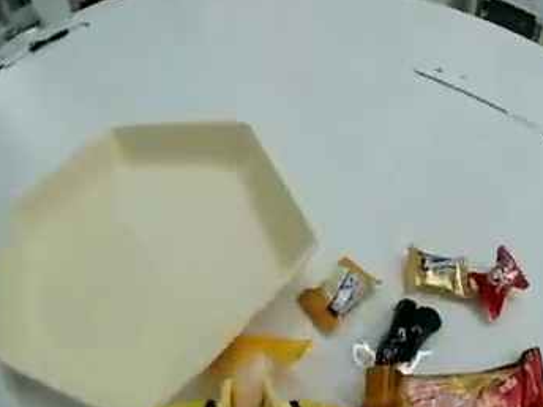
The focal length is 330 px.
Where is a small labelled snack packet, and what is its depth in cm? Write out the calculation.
Location: (348, 286)
Edge pixels: (325, 281), (352, 310)
Size in pixels = sqrt((352 - 325)^2 + (310 - 281)^2) = 40 px
Physical size ≈ 2.1 cm
Distance from the camera = focal length * physical size / size in pixels = 330 * 2.1 / 40 = 17.3 cm
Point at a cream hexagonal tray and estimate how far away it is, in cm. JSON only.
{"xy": [147, 248], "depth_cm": 20.4}
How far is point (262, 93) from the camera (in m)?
0.313
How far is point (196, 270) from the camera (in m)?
0.191
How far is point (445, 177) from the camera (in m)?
0.224
